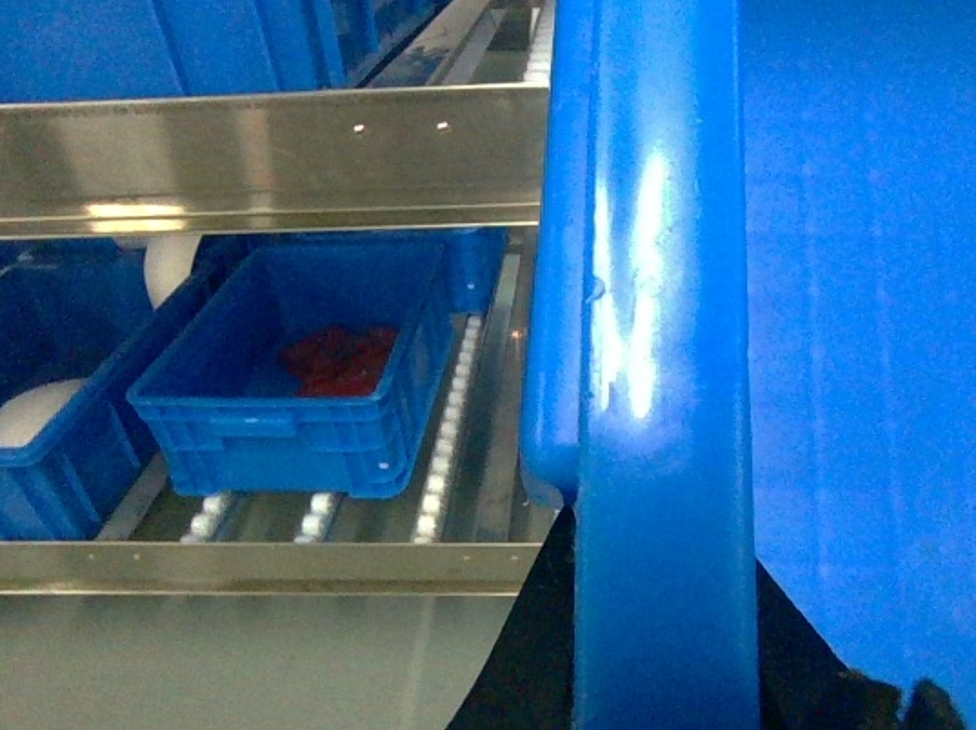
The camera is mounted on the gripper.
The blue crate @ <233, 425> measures 40 centimeters across.
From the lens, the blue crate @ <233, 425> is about 92 centimeters away.
